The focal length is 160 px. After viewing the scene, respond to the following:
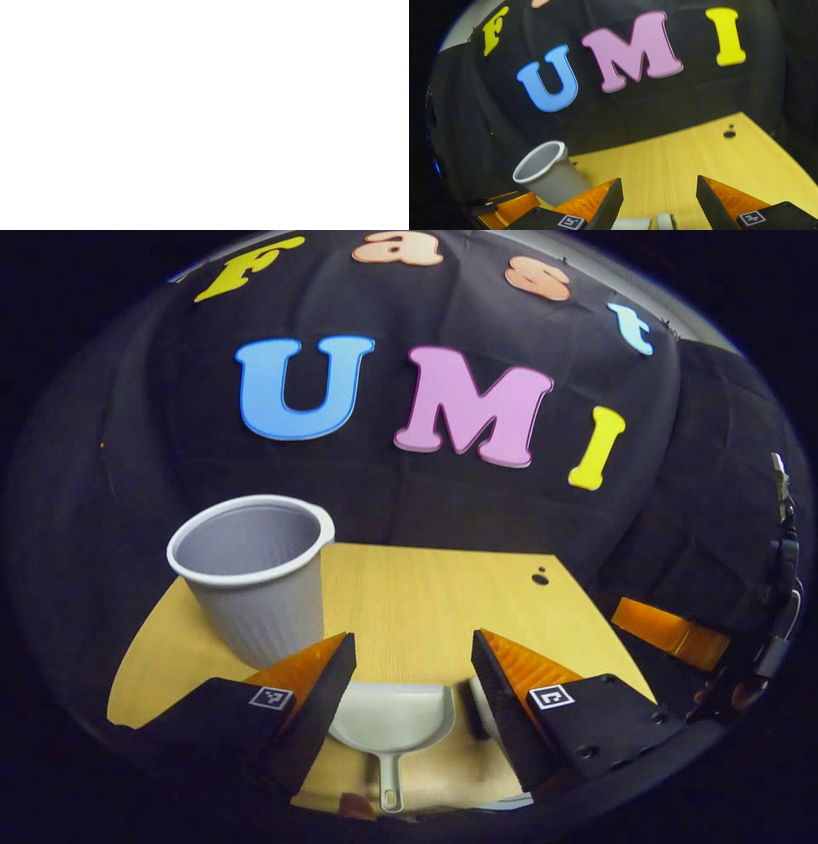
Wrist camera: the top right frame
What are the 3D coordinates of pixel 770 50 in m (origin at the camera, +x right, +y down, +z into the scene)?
(0.457, -0.244, 0.256)

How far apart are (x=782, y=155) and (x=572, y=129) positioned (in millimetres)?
613

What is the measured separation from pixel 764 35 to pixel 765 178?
46.0 cm

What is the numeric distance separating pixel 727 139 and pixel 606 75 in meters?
0.391

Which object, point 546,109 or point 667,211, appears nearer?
point 667,211

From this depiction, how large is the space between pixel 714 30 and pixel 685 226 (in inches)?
19.95

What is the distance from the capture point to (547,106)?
46.9cm

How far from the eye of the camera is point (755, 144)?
0.277 meters

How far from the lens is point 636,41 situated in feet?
1.090

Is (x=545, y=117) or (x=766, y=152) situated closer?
(x=766, y=152)

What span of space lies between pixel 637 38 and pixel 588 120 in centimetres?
29.6

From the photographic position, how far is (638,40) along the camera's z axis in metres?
0.330

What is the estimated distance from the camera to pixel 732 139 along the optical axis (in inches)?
13.22

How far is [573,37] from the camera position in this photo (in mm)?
347

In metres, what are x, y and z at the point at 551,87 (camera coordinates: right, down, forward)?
(-0.188, -0.091, 0.431)

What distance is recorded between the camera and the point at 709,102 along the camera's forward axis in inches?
15.55

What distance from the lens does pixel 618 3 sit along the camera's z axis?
283 millimetres

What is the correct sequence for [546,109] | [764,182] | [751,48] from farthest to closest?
1. [546,109]
2. [751,48]
3. [764,182]

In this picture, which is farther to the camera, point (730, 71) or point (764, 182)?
point (730, 71)

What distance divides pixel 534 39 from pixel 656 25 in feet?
1.082

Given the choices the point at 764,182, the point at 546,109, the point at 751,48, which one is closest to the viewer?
the point at 764,182

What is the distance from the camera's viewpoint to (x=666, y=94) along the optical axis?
0.400 m

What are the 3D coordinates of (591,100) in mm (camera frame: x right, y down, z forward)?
(-63, -48, 437)
